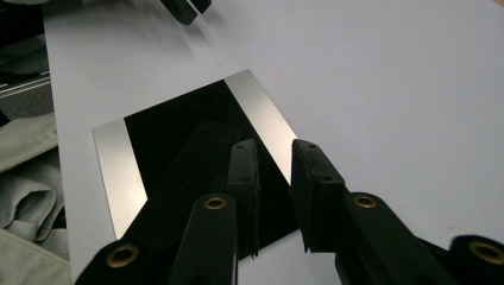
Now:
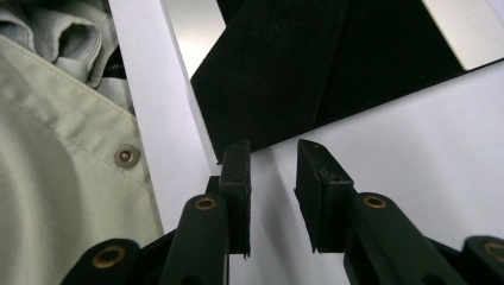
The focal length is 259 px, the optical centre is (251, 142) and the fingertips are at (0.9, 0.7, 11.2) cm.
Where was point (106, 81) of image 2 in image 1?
[54, 232]
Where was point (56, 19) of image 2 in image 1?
[17, 187]
